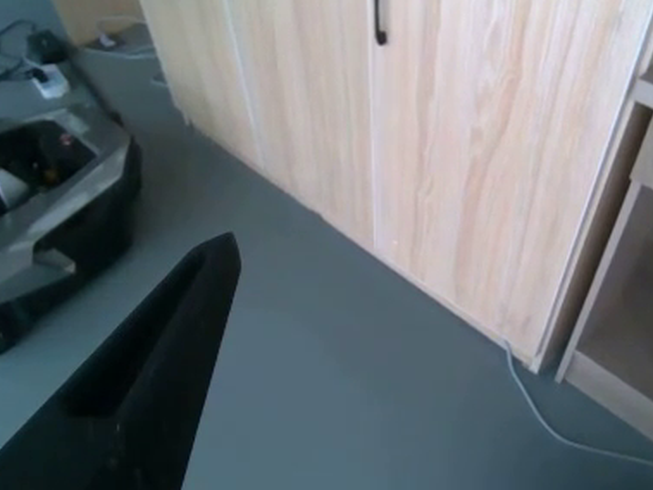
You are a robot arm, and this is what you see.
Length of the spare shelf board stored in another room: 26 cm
Estimate how far the spot at (466, 88) lies from the cabinet doors @ (452, 71) in the physical scene. 0.03 m
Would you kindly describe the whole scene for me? The view looks down at a smooth grey floor beside light wood-grain furniture. A black gripper part reaches in from the lower left, and a bulky grey and black machine-like object sits at the left edge. Some cables are visible on the floor, both in the background and at the lower right.
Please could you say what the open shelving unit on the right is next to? It is next to the light wooden cabinet.
depth from camera for the spot at (293, 61) 1.05 m
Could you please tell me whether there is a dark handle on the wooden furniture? Yes, there is.
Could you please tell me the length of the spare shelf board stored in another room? The spare shelf board is 26 cm long.
Straight-line distance, the spot at (293, 61) to the spot at (416, 206)? 0.34 m
What distance is the cabinet doors @ (452, 71) from the camera at? 0.79 m
